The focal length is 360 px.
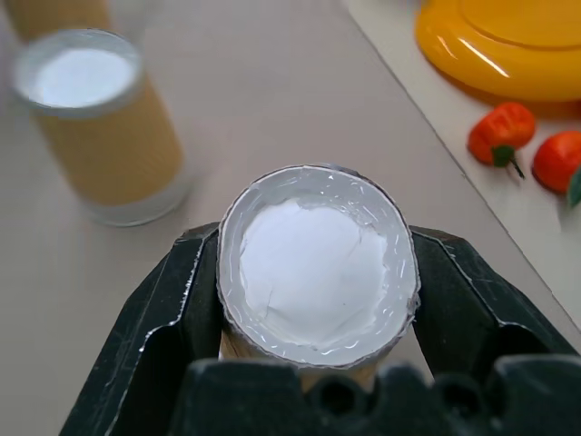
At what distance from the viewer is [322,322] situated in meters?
0.077

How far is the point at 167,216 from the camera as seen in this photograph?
22.1 cm

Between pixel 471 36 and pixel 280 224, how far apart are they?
0.953 feet

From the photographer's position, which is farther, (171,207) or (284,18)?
(284,18)

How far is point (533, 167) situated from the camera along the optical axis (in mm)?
256

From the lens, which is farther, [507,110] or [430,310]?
[507,110]

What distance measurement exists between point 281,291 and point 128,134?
0.130 metres

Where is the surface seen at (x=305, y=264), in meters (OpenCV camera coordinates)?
(0.004, 0.011, 0.084)

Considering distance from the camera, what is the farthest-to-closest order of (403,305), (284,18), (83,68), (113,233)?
(284,18) > (113,233) > (83,68) > (403,305)

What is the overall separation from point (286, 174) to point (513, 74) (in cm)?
26.5

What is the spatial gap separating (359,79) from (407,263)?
0.840 feet

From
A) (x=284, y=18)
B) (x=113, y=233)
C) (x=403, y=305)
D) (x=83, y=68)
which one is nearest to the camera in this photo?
(x=403, y=305)

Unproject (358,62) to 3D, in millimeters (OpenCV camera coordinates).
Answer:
(62, -135, 313)

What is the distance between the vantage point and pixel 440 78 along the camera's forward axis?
30.9cm

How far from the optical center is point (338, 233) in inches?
3.47

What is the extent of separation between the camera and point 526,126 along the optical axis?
0.238 meters

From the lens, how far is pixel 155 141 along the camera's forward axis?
19.0 cm

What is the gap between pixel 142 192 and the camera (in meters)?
0.201

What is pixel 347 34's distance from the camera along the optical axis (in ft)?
1.090

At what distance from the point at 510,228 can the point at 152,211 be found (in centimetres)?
23.1

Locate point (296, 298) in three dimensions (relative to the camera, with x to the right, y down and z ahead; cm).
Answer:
(0.2, 1.8, 8.0)

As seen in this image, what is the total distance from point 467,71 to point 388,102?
0.215 feet
